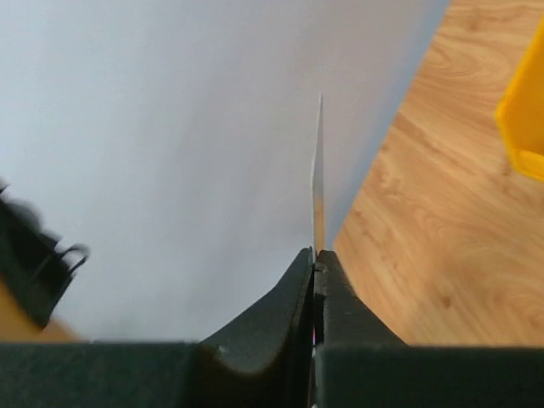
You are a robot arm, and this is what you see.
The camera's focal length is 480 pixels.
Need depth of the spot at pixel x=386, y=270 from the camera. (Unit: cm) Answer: Its depth is about 66.6 cm.
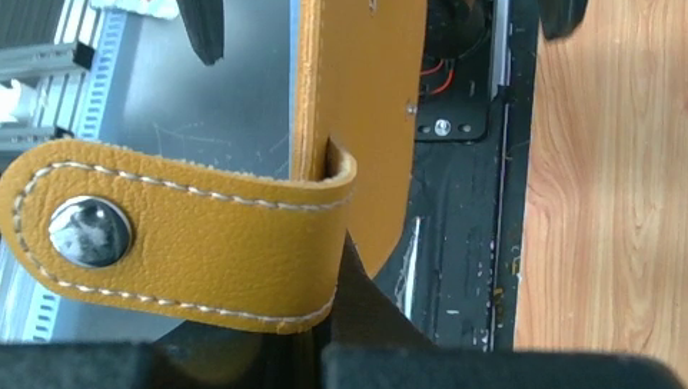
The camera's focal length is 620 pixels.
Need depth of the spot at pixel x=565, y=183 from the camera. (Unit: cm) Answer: Its depth is about 46.7 cm.
